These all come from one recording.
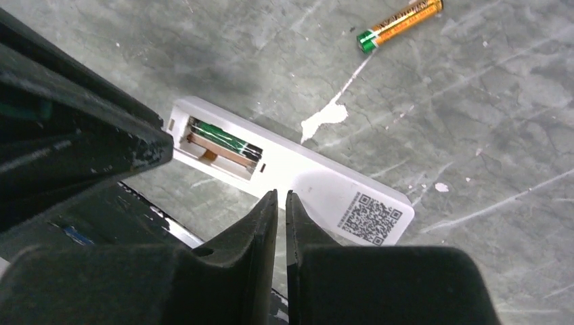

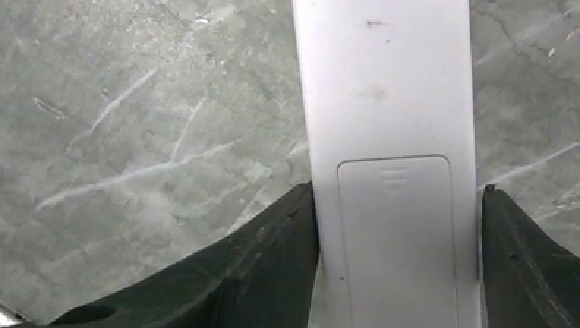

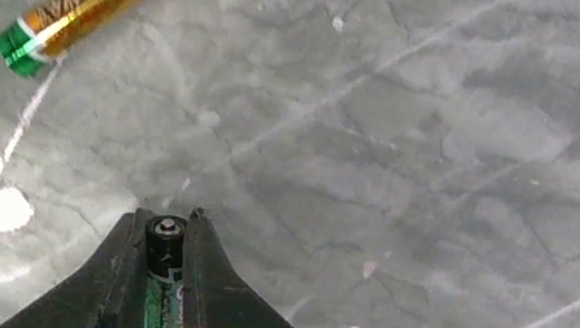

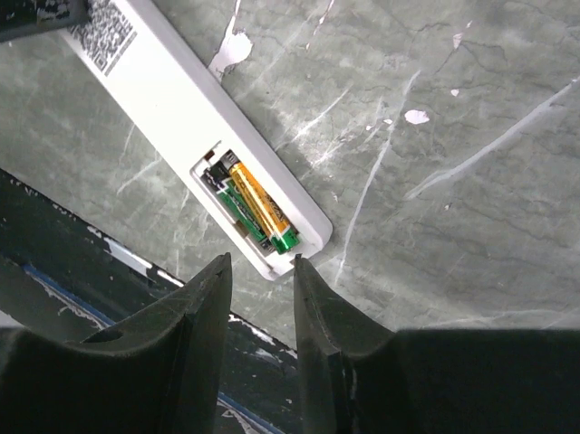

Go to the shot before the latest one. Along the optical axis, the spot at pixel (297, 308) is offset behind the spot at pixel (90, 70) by thirty millimetres.
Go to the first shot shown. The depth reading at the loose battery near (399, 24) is one hundred forty-five millimetres.
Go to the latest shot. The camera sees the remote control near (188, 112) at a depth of one hundred fifty-eight millimetres.
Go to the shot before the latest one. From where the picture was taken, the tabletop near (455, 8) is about one hundred thirty-five millimetres away.
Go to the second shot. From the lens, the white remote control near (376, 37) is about one hundred twenty-four millimetres away.
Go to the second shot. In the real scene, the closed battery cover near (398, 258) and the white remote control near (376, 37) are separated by forty-eight millimetres, point to point.
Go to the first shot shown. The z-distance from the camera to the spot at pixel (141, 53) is one hundred seventy-six millimetres.
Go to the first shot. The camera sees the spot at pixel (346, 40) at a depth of one hundred sixty millimetres.
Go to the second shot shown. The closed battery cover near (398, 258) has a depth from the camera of one hundred thirty-eight millimetres.
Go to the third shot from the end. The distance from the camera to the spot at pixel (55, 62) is one hundred sixty-two millimetres.
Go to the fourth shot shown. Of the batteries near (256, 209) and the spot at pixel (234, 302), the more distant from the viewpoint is the spot at pixel (234, 302).
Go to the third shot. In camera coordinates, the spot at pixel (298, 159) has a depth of one hundred forty-seven millimetres.
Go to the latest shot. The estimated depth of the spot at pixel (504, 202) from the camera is one hundred fifty-one millimetres.
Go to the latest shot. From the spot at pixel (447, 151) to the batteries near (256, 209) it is seventy-eight millimetres.
